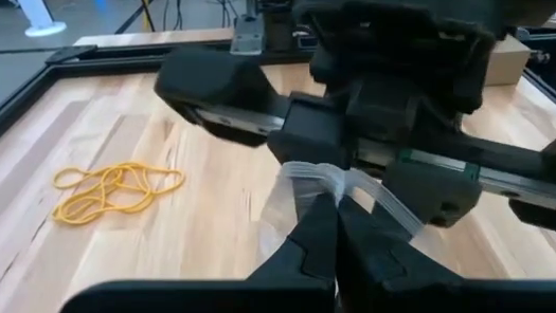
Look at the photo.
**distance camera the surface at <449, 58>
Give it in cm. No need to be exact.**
Approximately 9 cm

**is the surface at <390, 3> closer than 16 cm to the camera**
Yep

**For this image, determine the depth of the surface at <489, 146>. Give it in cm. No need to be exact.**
Approximately 11 cm

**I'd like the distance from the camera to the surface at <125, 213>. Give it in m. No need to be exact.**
Approximately 0.34 m

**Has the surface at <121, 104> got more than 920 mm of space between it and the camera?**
Nope

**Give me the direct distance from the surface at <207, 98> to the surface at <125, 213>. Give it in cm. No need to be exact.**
Approximately 25 cm

